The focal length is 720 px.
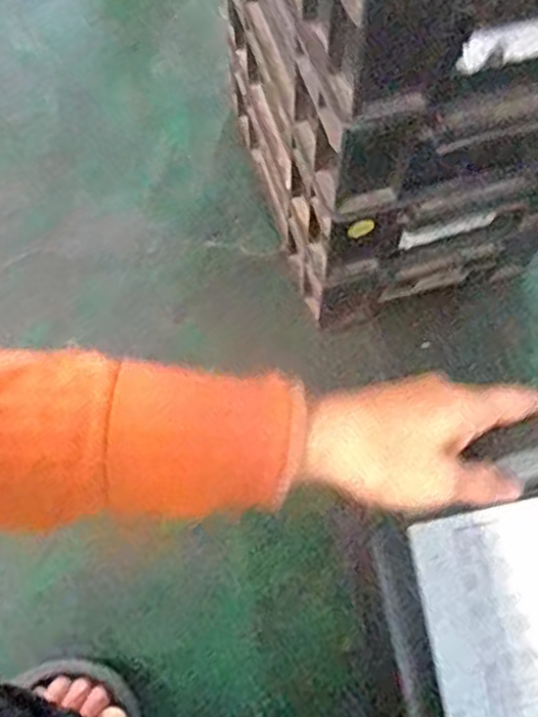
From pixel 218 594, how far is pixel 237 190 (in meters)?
0.40

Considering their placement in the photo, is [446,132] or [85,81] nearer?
[446,132]

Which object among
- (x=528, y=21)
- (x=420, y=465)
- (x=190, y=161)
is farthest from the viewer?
(x=190, y=161)

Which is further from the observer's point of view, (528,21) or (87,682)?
(87,682)

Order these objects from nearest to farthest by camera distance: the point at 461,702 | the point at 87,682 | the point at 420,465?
1. the point at 420,465
2. the point at 461,702
3. the point at 87,682

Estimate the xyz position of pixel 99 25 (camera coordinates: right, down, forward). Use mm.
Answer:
(-228, -442, 916)

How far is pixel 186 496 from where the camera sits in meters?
0.34

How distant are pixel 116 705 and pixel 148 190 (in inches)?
18.83

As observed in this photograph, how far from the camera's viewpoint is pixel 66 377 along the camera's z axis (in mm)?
340

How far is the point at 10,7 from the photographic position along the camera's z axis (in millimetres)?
935

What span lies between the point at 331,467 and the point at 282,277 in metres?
0.44

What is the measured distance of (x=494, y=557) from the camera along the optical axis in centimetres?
46.2

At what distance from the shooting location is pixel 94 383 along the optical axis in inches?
13.40

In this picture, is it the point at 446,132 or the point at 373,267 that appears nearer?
the point at 446,132

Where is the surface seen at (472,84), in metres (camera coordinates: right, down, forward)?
(0.128, -0.172, 0.423)

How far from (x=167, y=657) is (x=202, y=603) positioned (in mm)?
46

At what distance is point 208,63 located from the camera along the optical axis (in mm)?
886

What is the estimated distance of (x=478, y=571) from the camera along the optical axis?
0.46 metres

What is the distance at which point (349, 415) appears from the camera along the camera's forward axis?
0.34 metres

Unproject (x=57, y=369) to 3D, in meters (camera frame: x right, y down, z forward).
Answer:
(-0.093, 0.002, 0.340)

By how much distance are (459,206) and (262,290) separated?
0.26m

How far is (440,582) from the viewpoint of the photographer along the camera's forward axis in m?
0.47

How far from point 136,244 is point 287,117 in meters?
0.27
